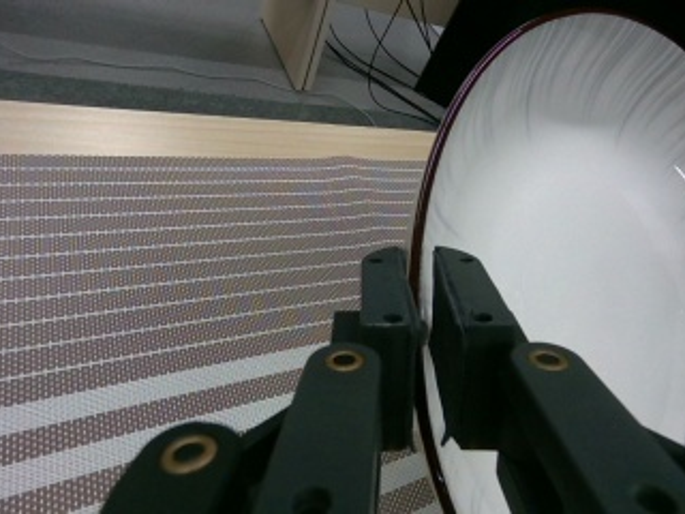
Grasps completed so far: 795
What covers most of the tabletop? a striped woven mat
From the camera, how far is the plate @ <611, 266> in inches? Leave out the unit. 7.0
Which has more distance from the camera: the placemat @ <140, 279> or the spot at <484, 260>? placemat @ <140, 279>
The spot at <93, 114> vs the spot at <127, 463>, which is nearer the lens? spot at <127, 463>
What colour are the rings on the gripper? brass or gold
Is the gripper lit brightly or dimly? Dimly
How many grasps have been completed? 795 grasps
